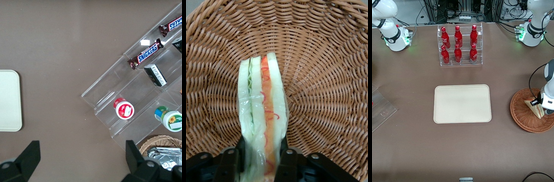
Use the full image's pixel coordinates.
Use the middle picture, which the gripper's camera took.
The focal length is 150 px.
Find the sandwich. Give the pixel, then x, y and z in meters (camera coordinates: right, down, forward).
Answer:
(263, 113), at (-0.014, 0.022, 0.144)

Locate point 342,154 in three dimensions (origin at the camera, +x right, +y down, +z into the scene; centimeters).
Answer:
(9.7, 9.4, 21.5)

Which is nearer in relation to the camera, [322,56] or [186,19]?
[186,19]

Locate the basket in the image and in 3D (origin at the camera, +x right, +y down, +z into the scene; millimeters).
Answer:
(335, 76), at (83, -21, 209)

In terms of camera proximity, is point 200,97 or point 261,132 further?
point 200,97

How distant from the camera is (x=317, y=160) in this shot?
0.103m

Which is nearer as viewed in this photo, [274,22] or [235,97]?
[274,22]

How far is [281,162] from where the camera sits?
98 mm

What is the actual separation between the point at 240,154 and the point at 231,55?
0.137 m

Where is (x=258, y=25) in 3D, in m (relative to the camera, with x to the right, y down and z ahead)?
(-0.025, -0.089, 0.199)

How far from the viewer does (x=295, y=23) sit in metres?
0.199

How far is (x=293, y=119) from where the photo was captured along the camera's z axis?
226 mm

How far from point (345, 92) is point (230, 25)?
0.181 metres

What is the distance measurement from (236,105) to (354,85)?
0.177 m

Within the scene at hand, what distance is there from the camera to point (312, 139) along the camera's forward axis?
230 mm

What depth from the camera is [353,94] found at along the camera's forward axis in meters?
0.220

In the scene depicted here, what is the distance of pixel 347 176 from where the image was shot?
0.089 metres

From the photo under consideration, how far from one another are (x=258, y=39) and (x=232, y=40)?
0.118ft

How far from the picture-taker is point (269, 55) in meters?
0.183
